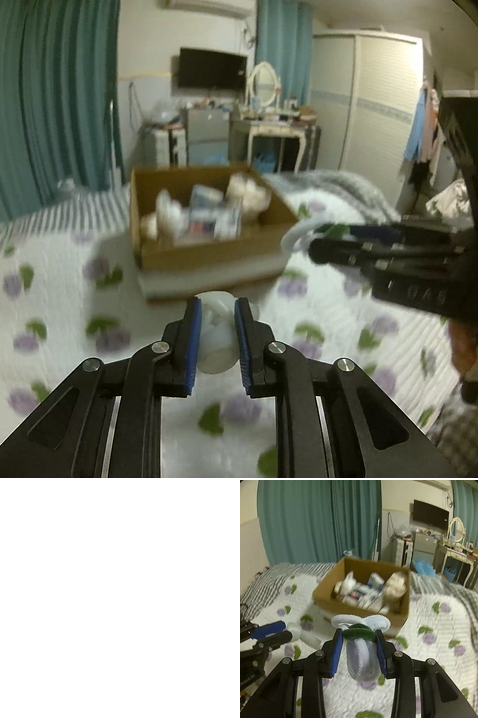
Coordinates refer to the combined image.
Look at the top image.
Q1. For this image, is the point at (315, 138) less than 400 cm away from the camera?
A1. yes

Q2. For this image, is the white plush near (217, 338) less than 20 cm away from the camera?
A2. yes

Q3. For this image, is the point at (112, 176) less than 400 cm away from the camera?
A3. yes

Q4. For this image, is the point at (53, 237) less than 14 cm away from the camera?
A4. no

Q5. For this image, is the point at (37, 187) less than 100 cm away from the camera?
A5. no

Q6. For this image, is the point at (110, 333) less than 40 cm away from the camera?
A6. yes

